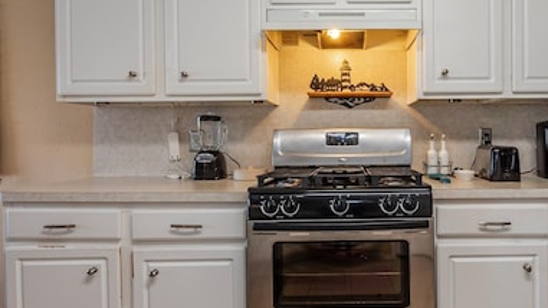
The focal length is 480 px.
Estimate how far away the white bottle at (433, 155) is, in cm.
256.6
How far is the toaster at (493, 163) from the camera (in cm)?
230.3
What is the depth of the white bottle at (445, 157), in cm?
253.7
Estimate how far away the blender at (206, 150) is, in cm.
259.5
